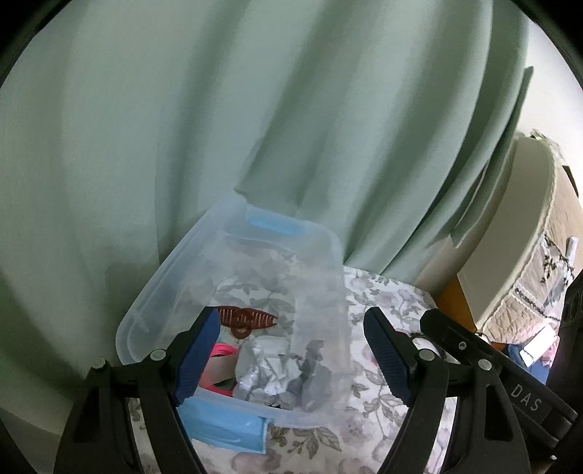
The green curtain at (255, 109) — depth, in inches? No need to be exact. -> 13
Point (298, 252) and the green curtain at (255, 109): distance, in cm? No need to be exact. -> 27
